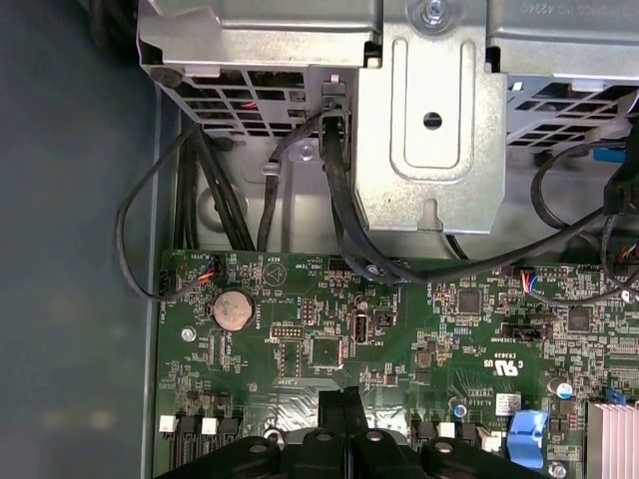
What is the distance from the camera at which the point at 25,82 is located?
0.372ft

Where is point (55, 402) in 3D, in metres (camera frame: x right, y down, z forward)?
(-0.088, 0.053, 0.131)

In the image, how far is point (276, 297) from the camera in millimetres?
207

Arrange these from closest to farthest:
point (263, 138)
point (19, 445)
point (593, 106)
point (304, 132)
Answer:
point (19, 445)
point (593, 106)
point (304, 132)
point (263, 138)

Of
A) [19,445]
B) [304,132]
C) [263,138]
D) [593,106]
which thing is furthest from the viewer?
[263,138]

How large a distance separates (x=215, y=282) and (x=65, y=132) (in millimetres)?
101

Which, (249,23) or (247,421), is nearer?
(249,23)

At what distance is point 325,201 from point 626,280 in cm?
15.5

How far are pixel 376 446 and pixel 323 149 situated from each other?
9.8 centimetres

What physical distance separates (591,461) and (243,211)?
22.6 cm

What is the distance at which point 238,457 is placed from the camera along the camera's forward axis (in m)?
0.094

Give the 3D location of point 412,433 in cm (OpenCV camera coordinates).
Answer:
(4.9, 9.8, 20.2)

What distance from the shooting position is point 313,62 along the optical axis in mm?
130

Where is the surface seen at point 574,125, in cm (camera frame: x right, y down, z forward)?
(11.5, -5.3, 17.6)

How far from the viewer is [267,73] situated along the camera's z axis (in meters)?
0.137

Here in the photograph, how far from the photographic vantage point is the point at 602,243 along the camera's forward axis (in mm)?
198

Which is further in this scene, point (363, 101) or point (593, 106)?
point (593, 106)

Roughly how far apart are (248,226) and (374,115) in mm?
118

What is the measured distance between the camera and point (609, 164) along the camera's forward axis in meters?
0.220

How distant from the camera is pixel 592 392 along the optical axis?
20.5 cm

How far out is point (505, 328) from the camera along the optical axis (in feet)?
0.673

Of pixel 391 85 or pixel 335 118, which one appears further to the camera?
pixel 335 118

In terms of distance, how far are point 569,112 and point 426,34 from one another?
0.254 ft
